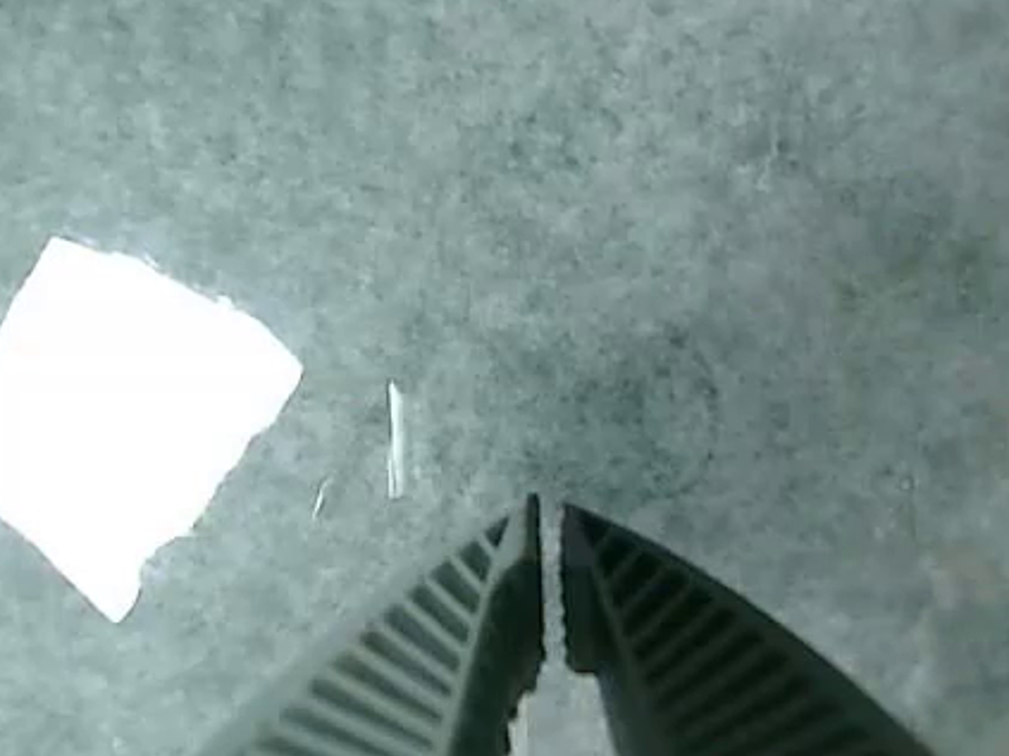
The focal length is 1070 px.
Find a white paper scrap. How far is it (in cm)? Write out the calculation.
Position in the image: (96, 416)
Edges: (19, 536), (190, 289)
Size in the image = √((190 − 19)² + (536 − 289)²) = 300 px
Actual size ≈ 3.9 cm
Depth = focal length × actual size ÷ size in the image = 1070 × 3.9 ÷ 300 = 13.9 cm
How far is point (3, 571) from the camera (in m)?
0.14
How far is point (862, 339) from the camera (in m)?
0.14
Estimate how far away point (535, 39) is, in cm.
13.1
